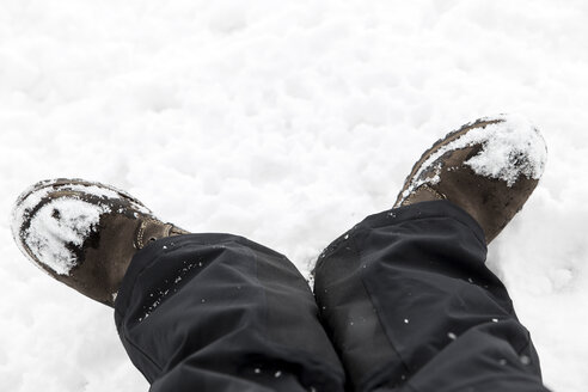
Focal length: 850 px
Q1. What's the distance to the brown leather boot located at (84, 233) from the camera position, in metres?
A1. Its depth is about 0.830 m.

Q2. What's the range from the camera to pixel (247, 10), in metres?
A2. Estimated at 1.034 m.

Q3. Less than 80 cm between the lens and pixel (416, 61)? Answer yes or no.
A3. no

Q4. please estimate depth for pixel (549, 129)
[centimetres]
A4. Maybe 91.3 cm.

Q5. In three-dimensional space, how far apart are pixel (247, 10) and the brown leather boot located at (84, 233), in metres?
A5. 0.364 m

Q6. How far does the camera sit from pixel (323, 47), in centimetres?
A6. It's roughly 99.3 cm from the lens.

